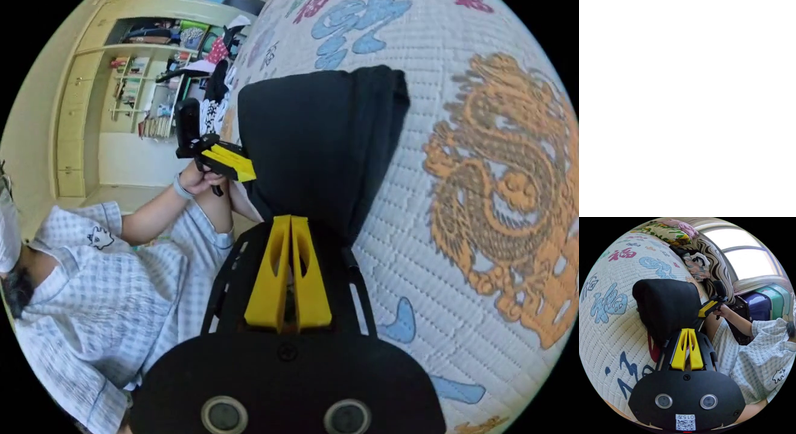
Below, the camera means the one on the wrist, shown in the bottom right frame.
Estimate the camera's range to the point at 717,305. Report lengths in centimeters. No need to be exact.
20

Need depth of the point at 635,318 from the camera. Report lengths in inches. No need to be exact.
4

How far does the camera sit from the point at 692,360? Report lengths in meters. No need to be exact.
0.07

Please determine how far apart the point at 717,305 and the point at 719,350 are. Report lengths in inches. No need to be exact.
9

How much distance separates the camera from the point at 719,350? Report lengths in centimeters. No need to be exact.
30

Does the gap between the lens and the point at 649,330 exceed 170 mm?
No

